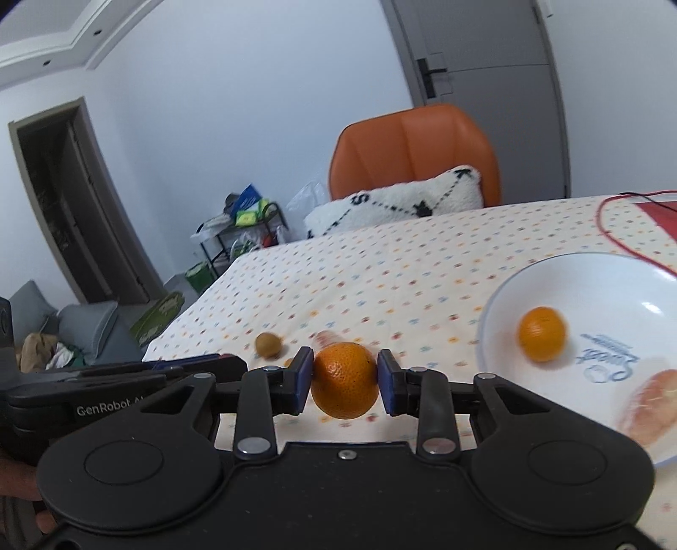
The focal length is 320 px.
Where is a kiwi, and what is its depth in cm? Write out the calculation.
Location: (268, 344)
Opposite edges: (267, 332), (270, 359)
Size in pixels = √((270 - 267)² + (359 - 332)²) = 27 px
Actual size ≈ 2.7 cm
Depth = focal length · actual size / size in pixels = 320 · 2.7 / 27 = 32.0 cm
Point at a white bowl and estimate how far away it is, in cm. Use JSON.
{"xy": [614, 275], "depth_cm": 20.8}
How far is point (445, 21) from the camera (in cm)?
121.4
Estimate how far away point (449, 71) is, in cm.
138.2
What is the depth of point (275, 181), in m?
2.001
